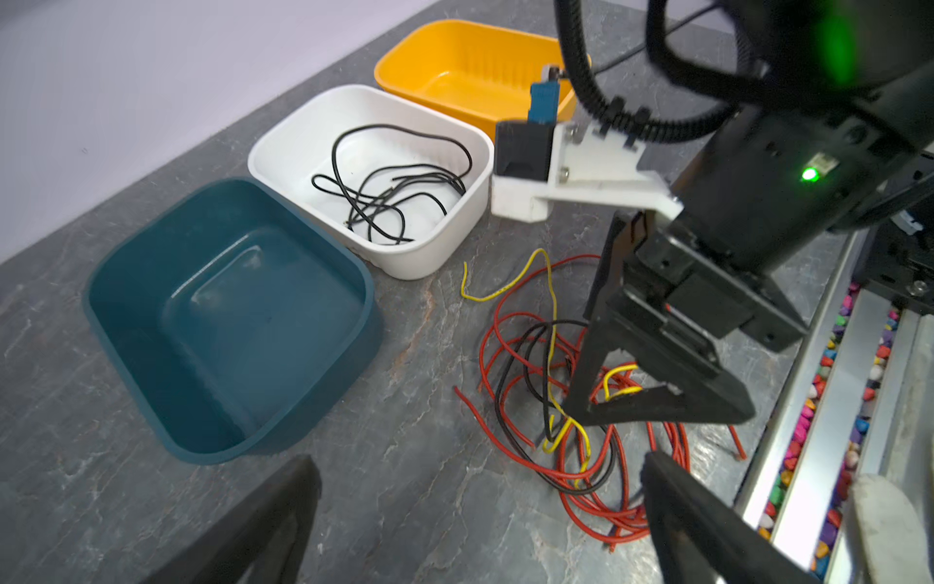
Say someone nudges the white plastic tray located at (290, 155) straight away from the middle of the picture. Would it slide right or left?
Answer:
left
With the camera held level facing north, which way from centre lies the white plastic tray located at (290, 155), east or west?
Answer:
west
